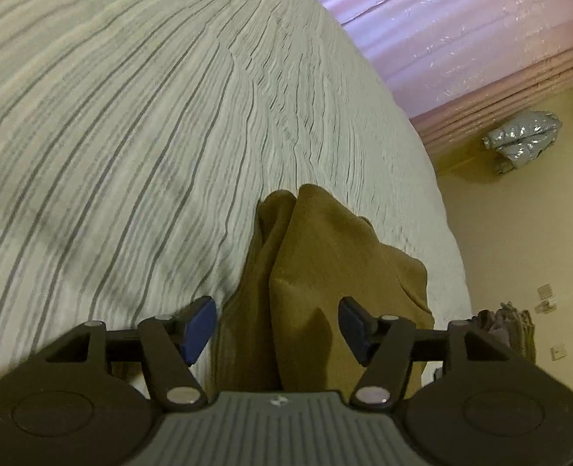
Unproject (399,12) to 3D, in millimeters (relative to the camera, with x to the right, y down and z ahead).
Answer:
(610, -1173, 1357)

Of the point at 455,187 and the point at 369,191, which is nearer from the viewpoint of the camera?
the point at 369,191

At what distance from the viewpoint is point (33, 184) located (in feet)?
0.29

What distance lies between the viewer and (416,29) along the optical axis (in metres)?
1.42

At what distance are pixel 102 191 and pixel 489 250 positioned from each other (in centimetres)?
230.4

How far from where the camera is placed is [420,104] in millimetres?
1814

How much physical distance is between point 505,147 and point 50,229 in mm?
2373

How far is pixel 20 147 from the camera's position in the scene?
86mm

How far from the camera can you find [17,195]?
83 mm

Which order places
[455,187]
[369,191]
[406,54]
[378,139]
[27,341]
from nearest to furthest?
[27,341] → [369,191] → [378,139] → [406,54] → [455,187]

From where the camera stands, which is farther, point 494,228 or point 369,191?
point 494,228

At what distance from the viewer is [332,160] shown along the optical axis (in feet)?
1.41

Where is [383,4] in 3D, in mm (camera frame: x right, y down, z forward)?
(514, -1192, 1330)

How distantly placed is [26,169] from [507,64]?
7.627 feet

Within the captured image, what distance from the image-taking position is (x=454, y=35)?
1.43 metres

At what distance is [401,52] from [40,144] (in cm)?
191.5

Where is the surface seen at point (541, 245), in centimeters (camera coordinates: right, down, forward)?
(169.2, 9.3, 165.3)

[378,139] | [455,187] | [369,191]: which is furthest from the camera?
[455,187]

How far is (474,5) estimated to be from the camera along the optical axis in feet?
4.08

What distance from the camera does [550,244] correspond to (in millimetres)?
1610

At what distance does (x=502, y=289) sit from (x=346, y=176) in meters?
1.89

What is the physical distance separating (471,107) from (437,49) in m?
0.48

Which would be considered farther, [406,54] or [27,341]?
[406,54]
